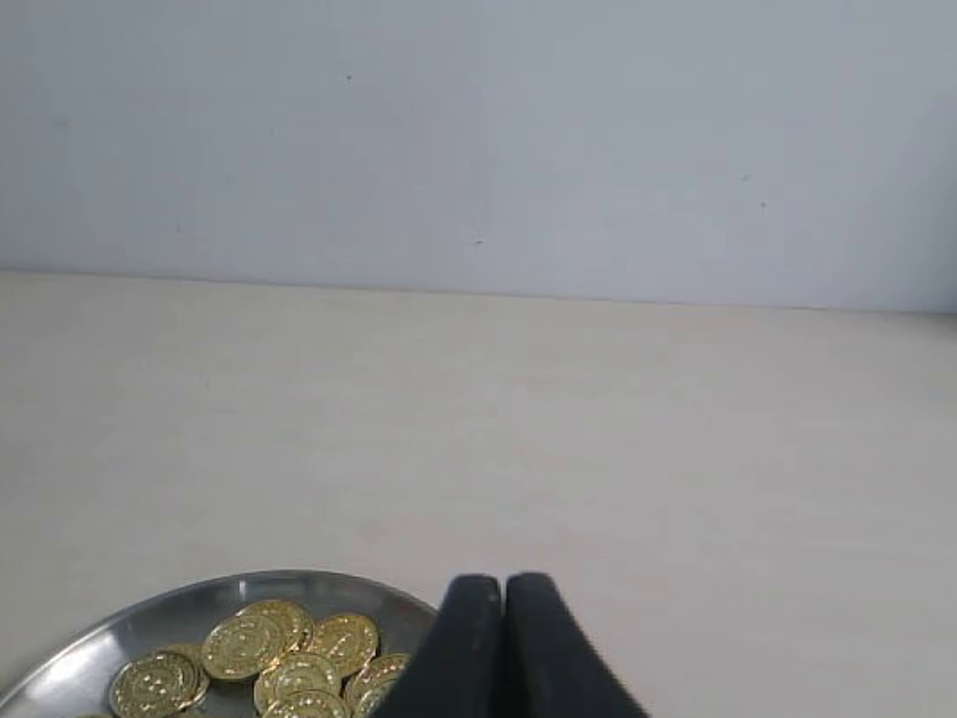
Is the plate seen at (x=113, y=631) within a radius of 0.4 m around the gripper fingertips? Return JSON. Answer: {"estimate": true}
